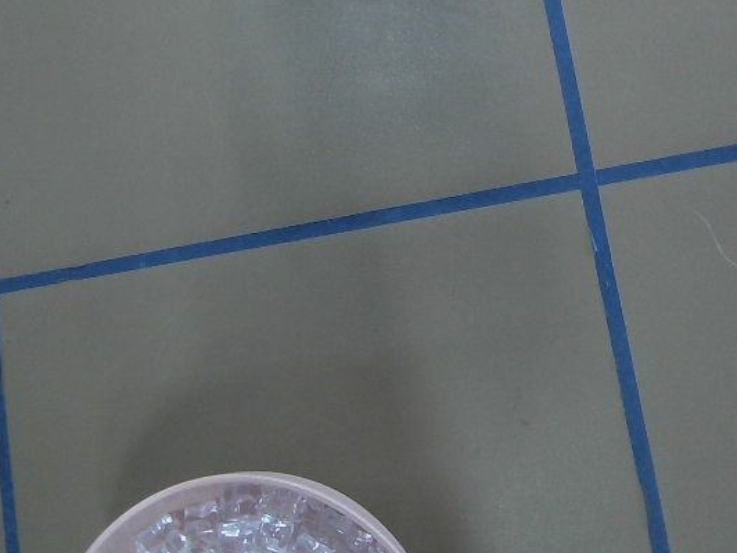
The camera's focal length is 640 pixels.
> Looking at this photo, what's the depth of the point at (626, 49)? I need it in centimeters. A rough figure will do.
39 cm
> Camera distance of the point at (198, 178)? I need it in centimeters. A rough figure will do.
42 cm
> Tell me the distance from the viewpoint to the point at (53, 124). I need it in centimeters. A rough figure will do.
44 cm
> How far off is the point at (482, 93) from whoever took this picture? I need it in centimeters. A rough figure will do.
40 cm
